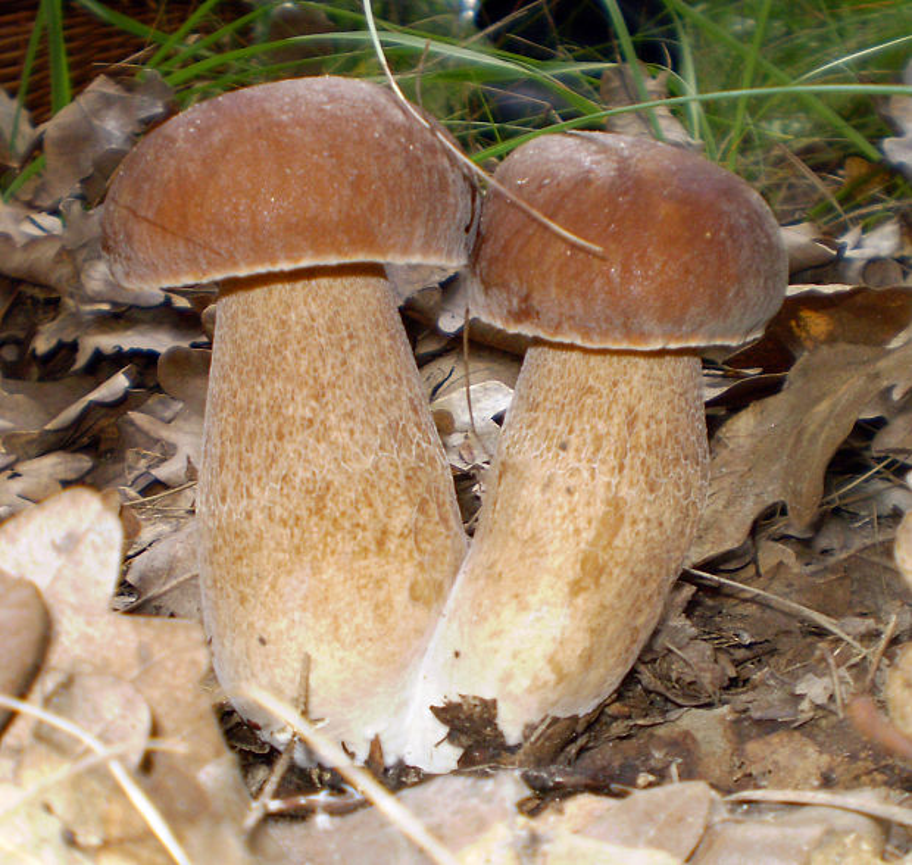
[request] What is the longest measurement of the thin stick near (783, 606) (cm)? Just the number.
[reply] 4.6
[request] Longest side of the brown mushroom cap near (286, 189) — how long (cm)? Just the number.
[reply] 7.1
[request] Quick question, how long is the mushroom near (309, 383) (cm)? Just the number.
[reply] 14.7
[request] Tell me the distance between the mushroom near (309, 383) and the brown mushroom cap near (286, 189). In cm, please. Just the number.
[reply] 4.6
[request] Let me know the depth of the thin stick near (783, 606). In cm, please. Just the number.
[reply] 29.3
